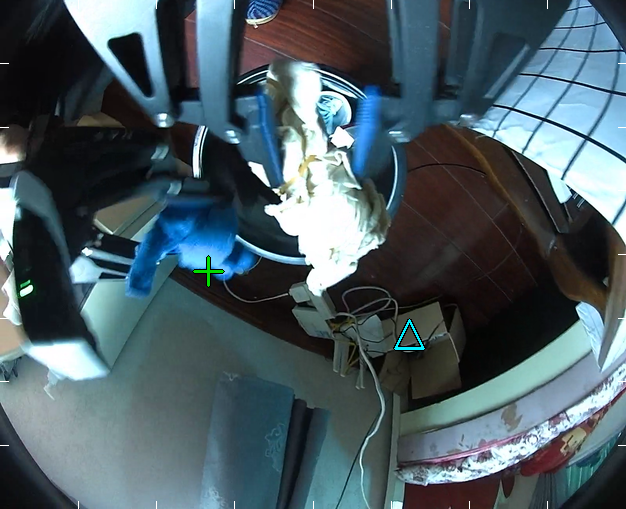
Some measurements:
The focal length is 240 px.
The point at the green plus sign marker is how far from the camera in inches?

27.4 inches.

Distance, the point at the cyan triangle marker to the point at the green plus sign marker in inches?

~25.1 inches

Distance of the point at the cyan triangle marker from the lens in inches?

Estimated at 24.7 inches.

